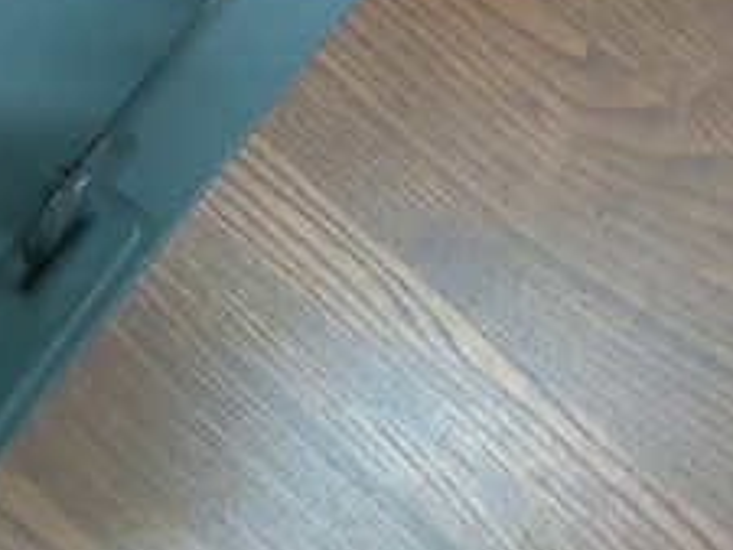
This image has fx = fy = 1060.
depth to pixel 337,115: 17.1in
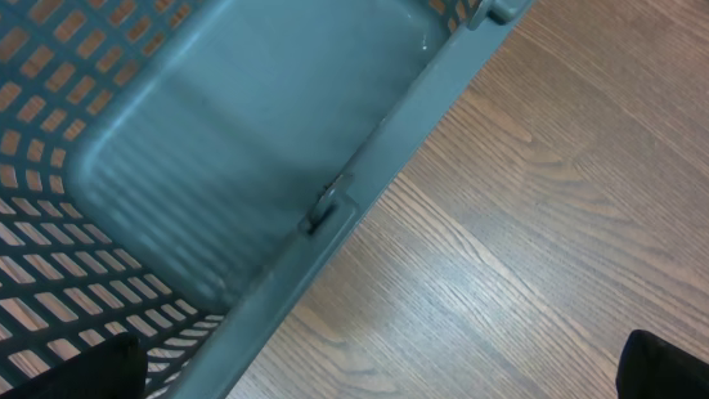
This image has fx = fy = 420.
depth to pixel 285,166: 16.1in
